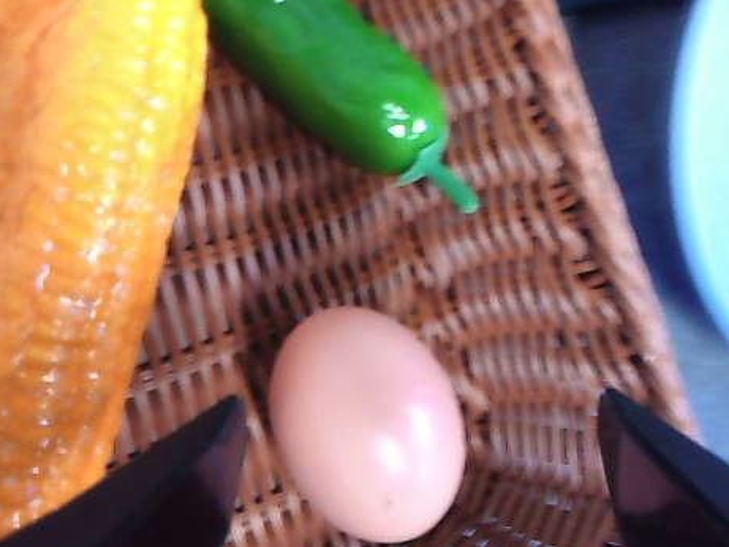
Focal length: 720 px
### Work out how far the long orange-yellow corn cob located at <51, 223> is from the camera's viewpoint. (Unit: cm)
13.3

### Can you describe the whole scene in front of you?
I'm looking down into a brown woven basket holding a pinkish-brown egg, a shiny green pepper-like vegetable with a stem, and a bumpy yellow-orange item that looks like corn. The dark tips of my gripper are at the bottom on either side of the egg. Outside the basket on the right, part of a light blue rounded object sits over a dark bluish surface.

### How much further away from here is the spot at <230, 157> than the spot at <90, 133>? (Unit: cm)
5.9

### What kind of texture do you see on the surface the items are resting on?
It has a woven, wicker-like texture made of crossing brown strands.

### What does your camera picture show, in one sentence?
It shows my gripper above a wicker basket with an egg, a green pepper-like vegetable and a yellow-orange corn-like item in it.

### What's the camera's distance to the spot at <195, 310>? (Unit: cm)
19.2

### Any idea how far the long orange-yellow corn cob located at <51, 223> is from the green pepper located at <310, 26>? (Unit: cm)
7.9

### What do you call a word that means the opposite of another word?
An antonym

